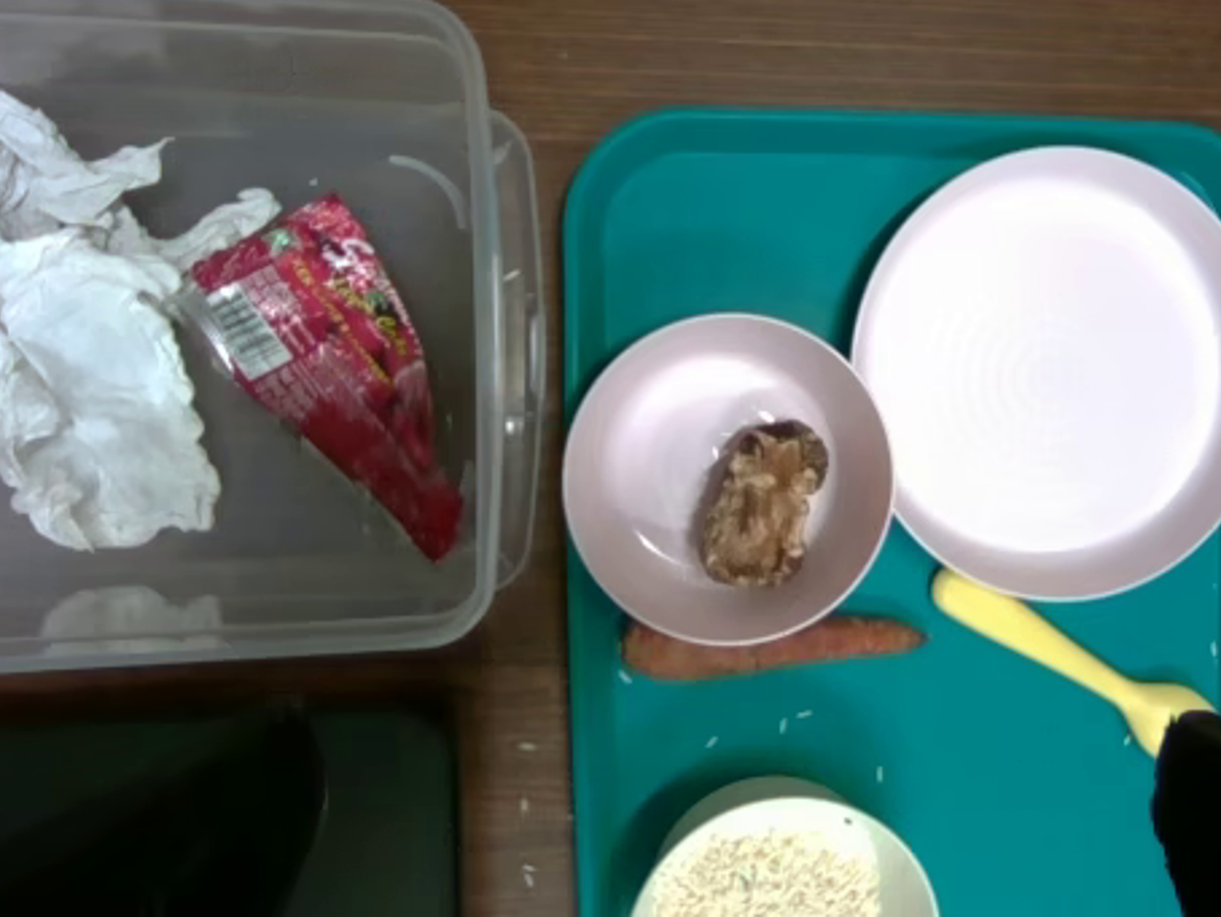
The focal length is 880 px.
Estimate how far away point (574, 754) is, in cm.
34.8
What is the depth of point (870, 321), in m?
0.35
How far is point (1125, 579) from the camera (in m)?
0.37
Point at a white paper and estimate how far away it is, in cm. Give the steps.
Location: (49, 348)
Edges: (36, 528), (115, 155)
Span in pixels = sqrt((115 - 36)**2 + (528 - 155)**2) = 381 px
Physical span ~ 13.3 cm
Depth = focal length * physical span / span in pixels = 880 * 13.3 / 381 = 30.7 cm
